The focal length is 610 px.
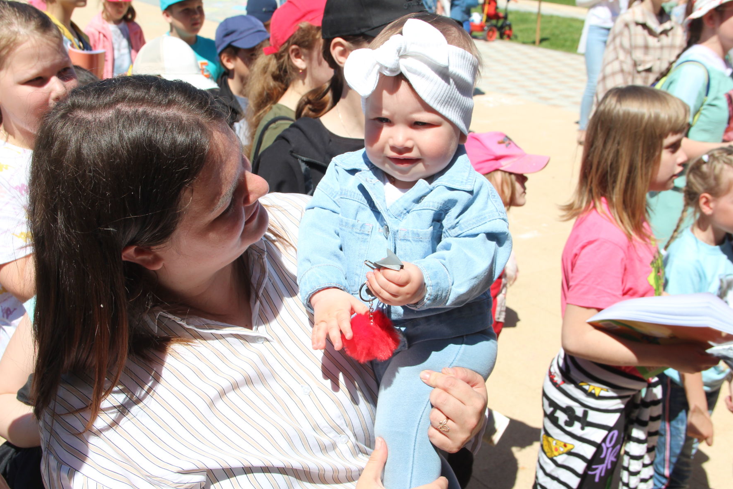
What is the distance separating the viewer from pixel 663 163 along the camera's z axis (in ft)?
8.23

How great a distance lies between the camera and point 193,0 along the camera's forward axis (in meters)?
5.46

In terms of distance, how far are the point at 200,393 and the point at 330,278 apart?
1.37 feet

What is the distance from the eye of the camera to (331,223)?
1702 mm

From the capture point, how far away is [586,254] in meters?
2.32

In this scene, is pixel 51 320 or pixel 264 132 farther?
pixel 264 132

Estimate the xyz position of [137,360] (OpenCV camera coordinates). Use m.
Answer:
(-0.54, 0.27, 1.45)

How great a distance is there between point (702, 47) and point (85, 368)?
3.78 meters

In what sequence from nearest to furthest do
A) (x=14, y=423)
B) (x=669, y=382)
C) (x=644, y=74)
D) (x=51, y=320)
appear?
(x=51, y=320), (x=14, y=423), (x=669, y=382), (x=644, y=74)

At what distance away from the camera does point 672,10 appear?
8.26 metres

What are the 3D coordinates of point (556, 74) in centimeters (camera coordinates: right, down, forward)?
(373, -334, 1206)

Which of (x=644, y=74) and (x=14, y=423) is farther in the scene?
(x=644, y=74)

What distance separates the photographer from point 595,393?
94.8 inches

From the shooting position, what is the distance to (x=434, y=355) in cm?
166

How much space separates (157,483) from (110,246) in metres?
0.53

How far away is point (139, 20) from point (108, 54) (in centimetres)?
915

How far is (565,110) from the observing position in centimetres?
951

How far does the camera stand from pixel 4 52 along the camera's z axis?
223 centimetres

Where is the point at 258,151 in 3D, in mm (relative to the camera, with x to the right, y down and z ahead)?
(-481, -411, 2732)

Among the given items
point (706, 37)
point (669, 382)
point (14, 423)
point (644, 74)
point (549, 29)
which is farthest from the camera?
point (549, 29)

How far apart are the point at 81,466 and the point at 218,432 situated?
30 centimetres

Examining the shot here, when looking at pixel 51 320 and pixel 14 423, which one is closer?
pixel 51 320

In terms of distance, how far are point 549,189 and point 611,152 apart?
4.36 m
